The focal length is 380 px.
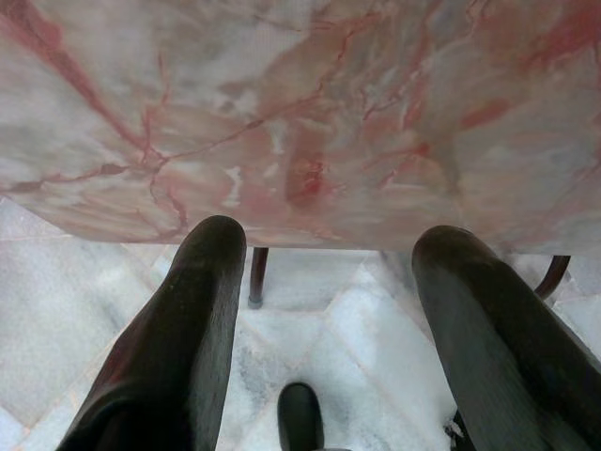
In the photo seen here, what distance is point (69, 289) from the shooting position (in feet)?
2.154

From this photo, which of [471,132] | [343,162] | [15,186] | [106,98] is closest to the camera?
[106,98]

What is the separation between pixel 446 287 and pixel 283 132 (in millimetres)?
140

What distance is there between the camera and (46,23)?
0.140m

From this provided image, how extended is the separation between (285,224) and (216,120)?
0.151 metres

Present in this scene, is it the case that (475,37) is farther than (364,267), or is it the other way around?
(364,267)

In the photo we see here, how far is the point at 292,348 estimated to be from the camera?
2.095 ft

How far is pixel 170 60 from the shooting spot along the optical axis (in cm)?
15.6

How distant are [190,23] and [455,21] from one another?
97mm

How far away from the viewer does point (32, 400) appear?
0.611 m

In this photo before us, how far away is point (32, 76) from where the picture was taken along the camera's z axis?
166 mm

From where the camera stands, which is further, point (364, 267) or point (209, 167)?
point (364, 267)

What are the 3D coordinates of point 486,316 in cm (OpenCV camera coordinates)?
(3.3, 1.6, 6.8)

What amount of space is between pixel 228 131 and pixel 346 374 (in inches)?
20.95

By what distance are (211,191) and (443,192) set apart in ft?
0.537

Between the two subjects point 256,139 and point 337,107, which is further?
point 256,139

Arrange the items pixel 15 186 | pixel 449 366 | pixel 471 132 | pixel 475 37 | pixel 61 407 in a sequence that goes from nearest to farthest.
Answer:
1. pixel 449 366
2. pixel 475 37
3. pixel 471 132
4. pixel 15 186
5. pixel 61 407

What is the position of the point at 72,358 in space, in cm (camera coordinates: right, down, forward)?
(-38.1, 22.0, 62.8)

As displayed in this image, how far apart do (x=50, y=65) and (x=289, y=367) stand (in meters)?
0.567

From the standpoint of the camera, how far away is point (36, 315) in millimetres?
645

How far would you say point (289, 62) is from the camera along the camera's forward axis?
0.512 feet

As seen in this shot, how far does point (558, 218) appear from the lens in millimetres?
313

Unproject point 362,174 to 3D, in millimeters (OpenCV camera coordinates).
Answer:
(38, -33, 245)
